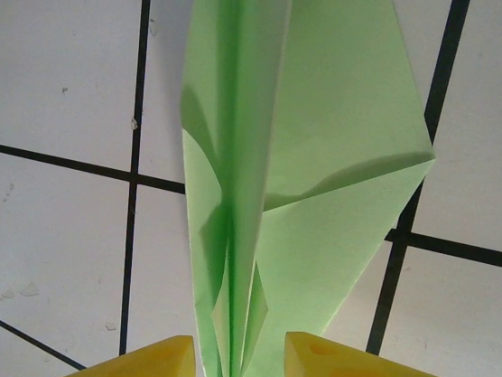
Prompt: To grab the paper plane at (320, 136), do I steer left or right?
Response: right

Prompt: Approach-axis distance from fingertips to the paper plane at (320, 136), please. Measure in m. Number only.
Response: 0.037

